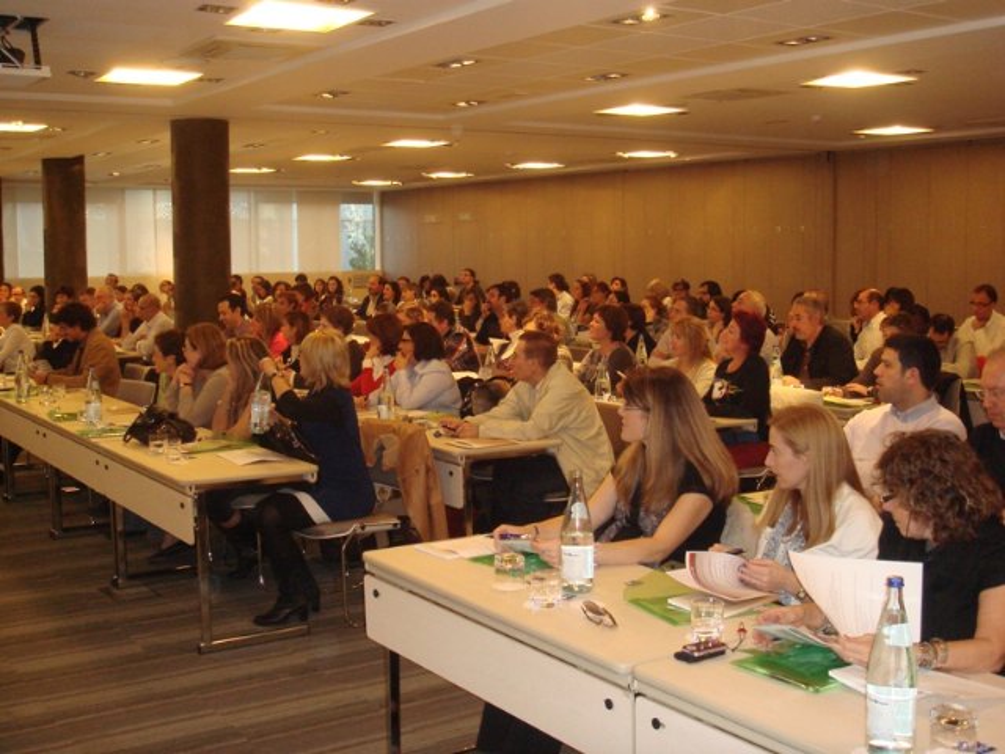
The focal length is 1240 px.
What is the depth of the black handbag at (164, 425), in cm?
663.3
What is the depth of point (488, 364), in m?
9.930
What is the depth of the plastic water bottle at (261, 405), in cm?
644.1
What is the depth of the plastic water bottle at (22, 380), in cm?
889.8
